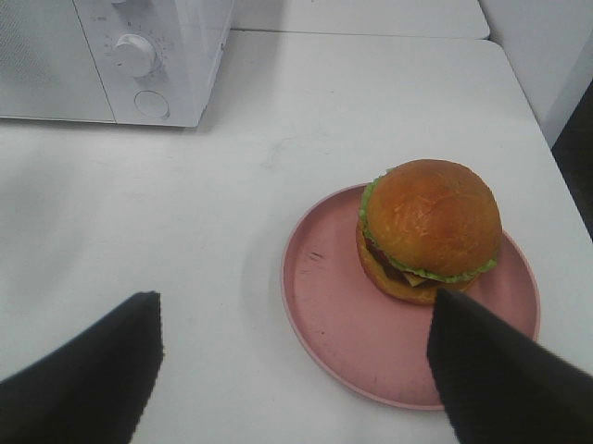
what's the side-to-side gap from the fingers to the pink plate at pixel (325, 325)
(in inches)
right: 1.1

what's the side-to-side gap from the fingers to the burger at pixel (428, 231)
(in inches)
right: 3.6

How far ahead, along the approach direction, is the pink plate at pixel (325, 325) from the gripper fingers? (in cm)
20.9

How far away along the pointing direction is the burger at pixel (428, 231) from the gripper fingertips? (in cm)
18.2

